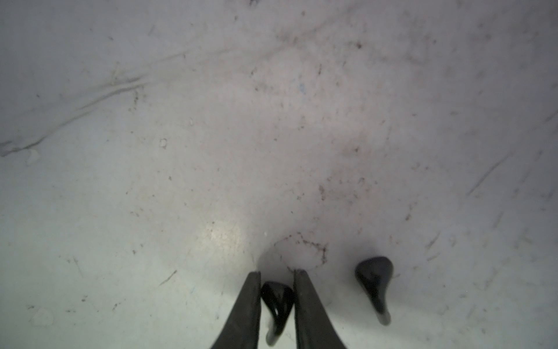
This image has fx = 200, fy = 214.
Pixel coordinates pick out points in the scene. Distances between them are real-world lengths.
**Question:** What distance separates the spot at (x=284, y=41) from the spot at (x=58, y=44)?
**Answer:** In the real scene, the spot at (x=284, y=41) and the spot at (x=58, y=44) are separated by 109 millimeters, point to point.

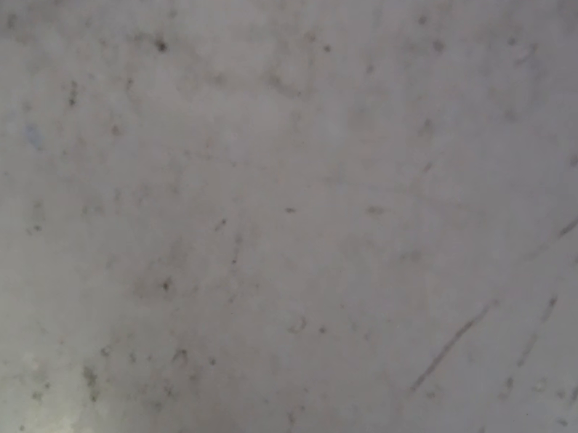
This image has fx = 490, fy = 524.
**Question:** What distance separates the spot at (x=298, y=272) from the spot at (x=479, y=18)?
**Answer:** In the real scene, the spot at (x=298, y=272) and the spot at (x=479, y=18) are separated by 50 millimeters, point to point.

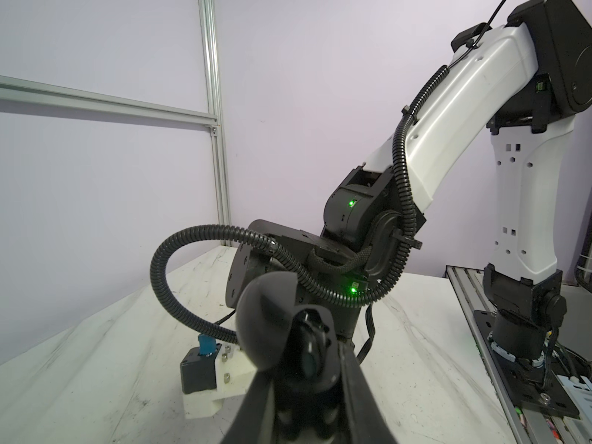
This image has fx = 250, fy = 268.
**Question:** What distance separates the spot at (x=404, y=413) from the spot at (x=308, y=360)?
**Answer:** In the real scene, the spot at (x=404, y=413) and the spot at (x=308, y=360) are separated by 337 millimeters, point to point.

